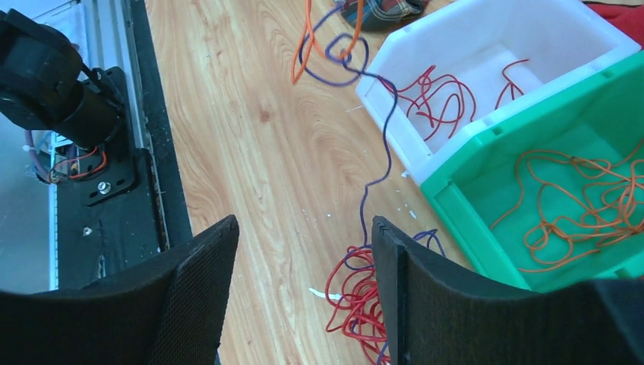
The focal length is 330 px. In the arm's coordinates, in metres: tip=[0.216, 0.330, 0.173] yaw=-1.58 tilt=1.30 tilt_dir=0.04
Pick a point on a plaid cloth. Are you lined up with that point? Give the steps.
Plaid cloth: at (377, 15)
Where the gripper would land if it went straight down: (344, 275)
Gap right in the image ≈ 0.051 m
Gap up in the image ≈ 0.277 m
Image right, in the arm's axes = (cos(yaw), sin(yaw)) = (cos(-1.58), sin(-1.58)) = (-0.009, -1.000)
Image up, in the arm's axes = (-sin(yaw), cos(yaw)) = (1.000, -0.009)
Move = gap right × image right + gap up × image up = 0.051 × (-0.009, -1.000) + 0.277 × (1.000, -0.009) = (0.277, -0.053) m
New position = tip + move = (0.216, 0.330) + (0.277, -0.053) = (0.493, 0.277) m
Length of the move = √(0.277² + (-0.053)²) = 0.282 m
Lined up (within 0.02 m)? 0.282 ≥ 0.02, so no
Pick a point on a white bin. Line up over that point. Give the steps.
White bin: at (479, 34)
Where the gripper would land if it went straight down: (344, 275)
Gap right in the image ≈ 0.149 m
Gap up in the image ≈ 0.223 m
Image right, in the arm's axes = (cos(yaw), sin(yaw)) = (cos(-1.58), sin(-1.58)) = (-0.009, -1.000)
Image up, in the arm's axes = (-sin(yaw), cos(yaw)) = (1.000, -0.009)
Move = gap right × image right + gap up × image up = 0.149 × (-0.009, -1.000) + 0.223 × (1.000, -0.009) = (0.222, -0.151) m
New position = tip + move = (0.216, 0.330) + (0.222, -0.151) = (0.438, 0.179) m
Length of the move = √(0.222² + (-0.151)²) = 0.268 m
Lined up before moving (within 0.02 m)? 0.268 ≥ 0.02, so no
